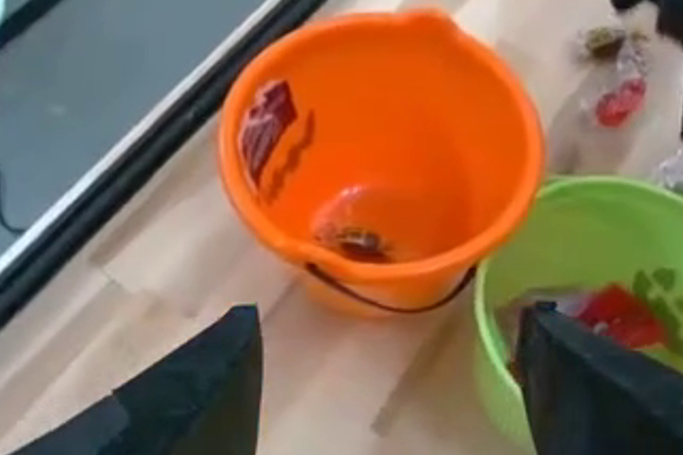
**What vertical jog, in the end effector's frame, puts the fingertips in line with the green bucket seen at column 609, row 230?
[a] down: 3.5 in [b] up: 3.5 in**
[a]

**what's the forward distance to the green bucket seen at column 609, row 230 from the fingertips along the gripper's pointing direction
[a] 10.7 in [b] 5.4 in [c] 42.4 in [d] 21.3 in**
[a]

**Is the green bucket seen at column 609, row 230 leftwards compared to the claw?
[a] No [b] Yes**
[a]

